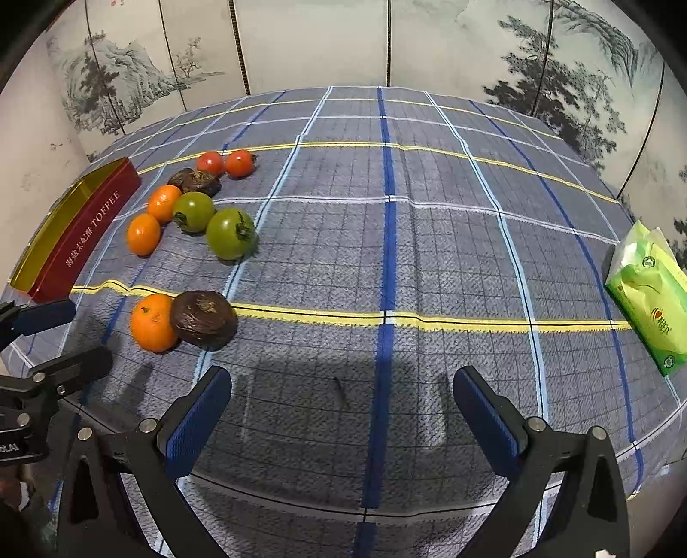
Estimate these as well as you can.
Next: depth of the surface at column 469, row 138 minus depth of the surface at column 307, row 428. -> 17.1 centimeters
Less than 40 centimeters from the camera: is that where the surface at column 341, row 147 is? (yes/no) -> yes
Can you tell me which is farther away, the surface at column 408, row 312 or the surface at column 402, row 156? -> the surface at column 402, row 156
Is the surface at column 509, row 151 out past 10 centimeters from the camera? (yes/no) -> yes
